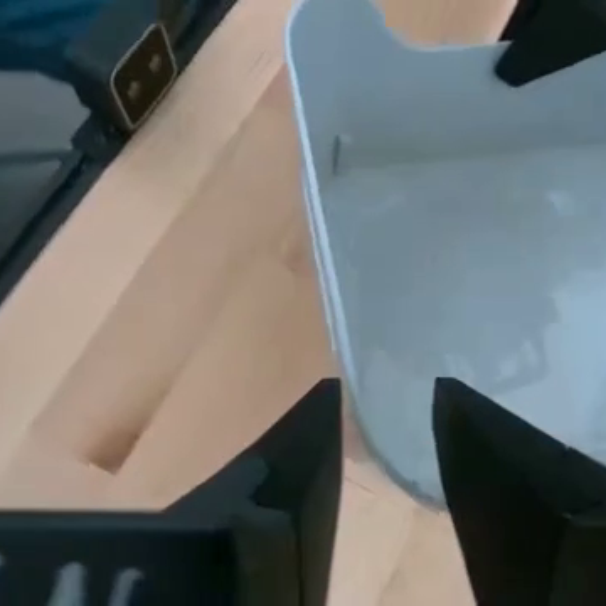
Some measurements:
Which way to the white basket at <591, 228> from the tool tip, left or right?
right

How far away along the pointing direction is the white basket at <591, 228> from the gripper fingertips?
12.3 cm

